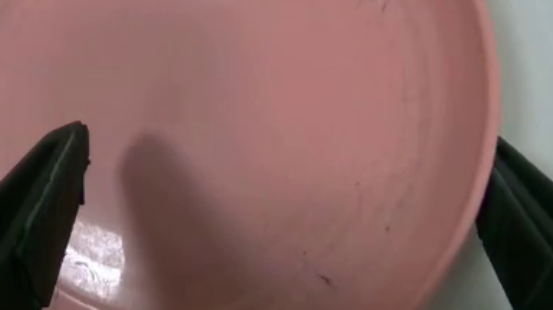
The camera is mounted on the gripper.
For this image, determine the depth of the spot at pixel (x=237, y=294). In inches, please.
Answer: 5.4 in
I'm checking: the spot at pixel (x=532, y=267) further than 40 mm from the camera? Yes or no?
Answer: yes
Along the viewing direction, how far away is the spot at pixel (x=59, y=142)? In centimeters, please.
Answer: 10.9 cm
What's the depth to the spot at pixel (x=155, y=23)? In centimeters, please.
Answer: 15.6 cm
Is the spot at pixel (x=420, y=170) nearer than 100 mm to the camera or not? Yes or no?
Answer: no
